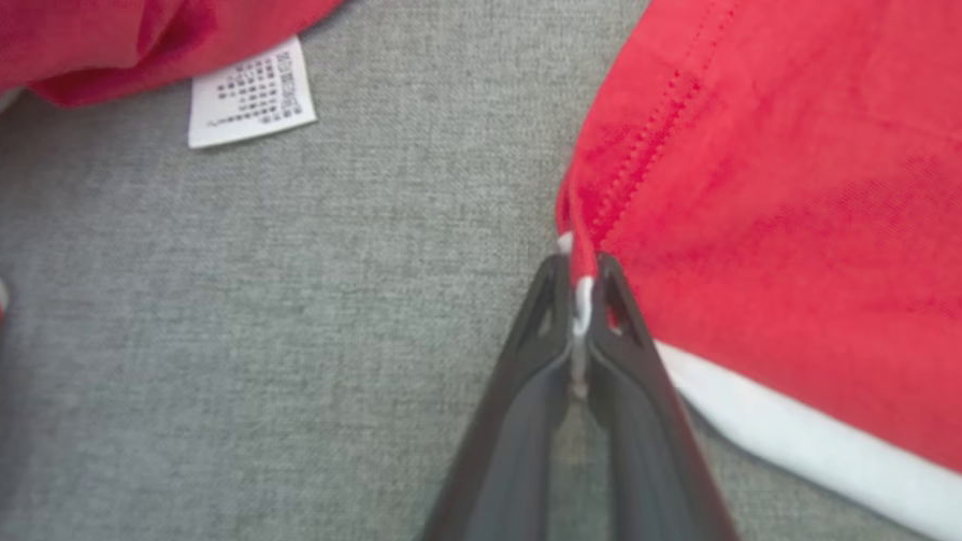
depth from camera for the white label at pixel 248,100 115 mm
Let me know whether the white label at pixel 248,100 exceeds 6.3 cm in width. Nope
